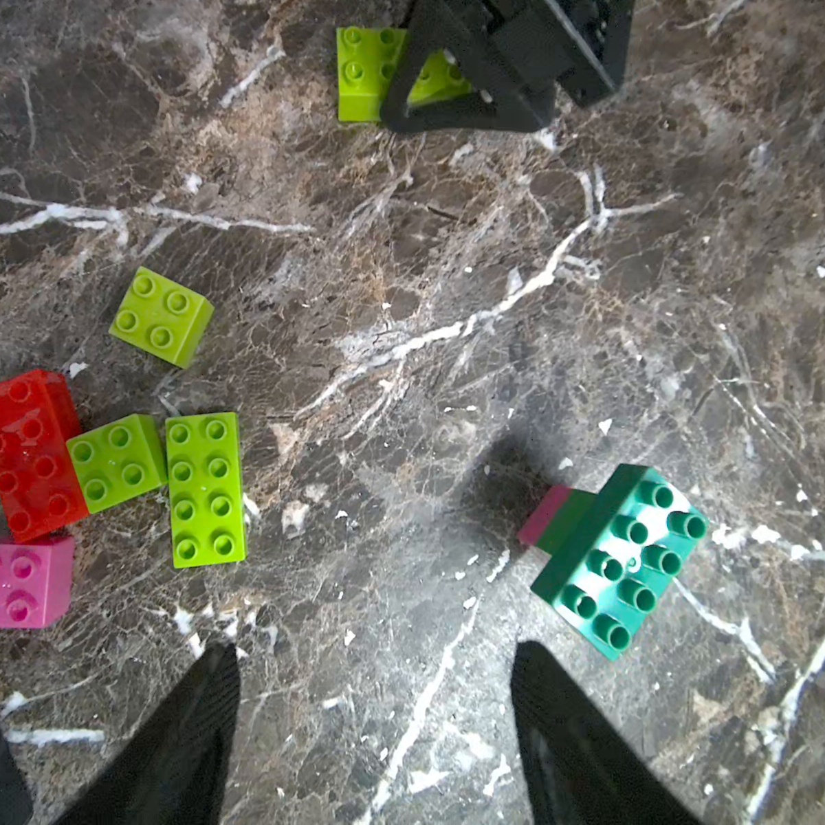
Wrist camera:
(1) What up/down adjustment of the end effector, in its own frame, centers it on the green toy block @ column 161, row 319?
Solution: Up: 1 inch
(2) Looking down the gripper's axis, how far ahead of the tips is the pink brick @ column 18, row 594?
Solution: 3 inches
(3) Looking at the image, is the pink brick @ column 18, row 594 situated on the gripper's left or right?
Solution: Left
